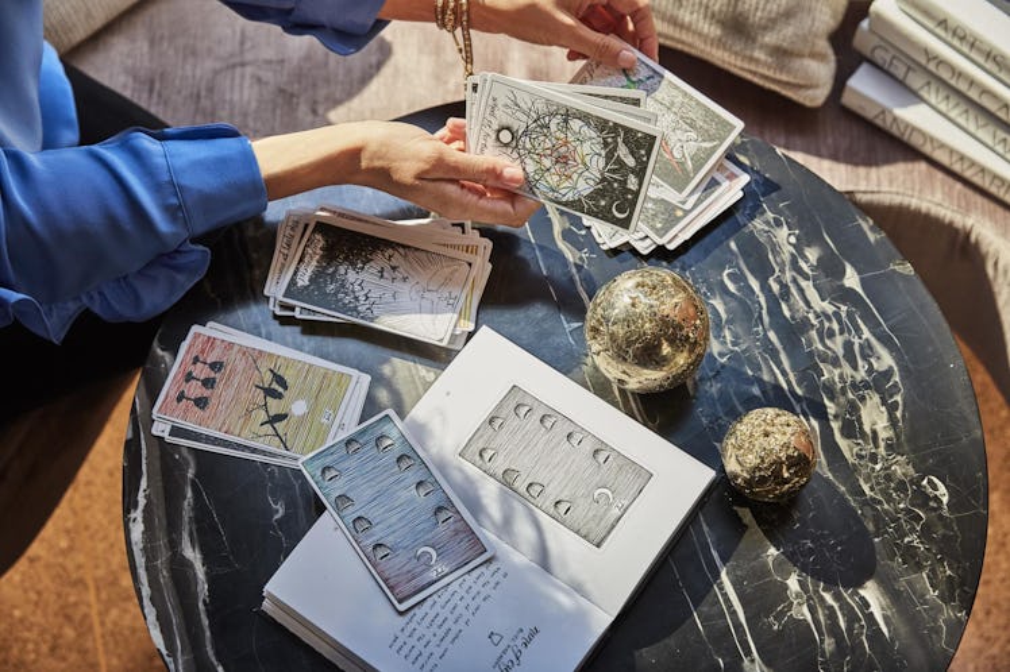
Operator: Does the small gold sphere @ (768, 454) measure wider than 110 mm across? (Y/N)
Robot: N
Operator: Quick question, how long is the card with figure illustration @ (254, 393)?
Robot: about 117 mm
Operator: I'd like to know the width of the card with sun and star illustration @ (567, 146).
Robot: about 76 mm
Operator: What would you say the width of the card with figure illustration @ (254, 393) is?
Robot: about 64 mm
